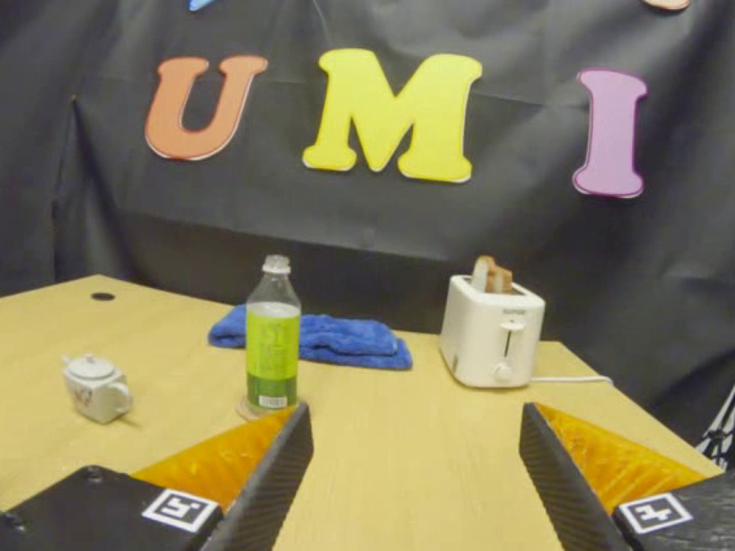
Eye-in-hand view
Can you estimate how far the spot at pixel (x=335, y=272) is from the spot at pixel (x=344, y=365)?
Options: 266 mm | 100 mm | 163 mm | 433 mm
266 mm
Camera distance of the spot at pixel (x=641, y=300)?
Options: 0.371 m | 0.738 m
0.738 m
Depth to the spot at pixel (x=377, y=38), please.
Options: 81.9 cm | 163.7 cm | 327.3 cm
81.9 cm
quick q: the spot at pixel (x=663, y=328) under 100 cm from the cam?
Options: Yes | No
Yes
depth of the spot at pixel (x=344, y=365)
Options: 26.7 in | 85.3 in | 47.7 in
26.7 in
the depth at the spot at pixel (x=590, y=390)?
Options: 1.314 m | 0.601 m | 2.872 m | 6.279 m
0.601 m
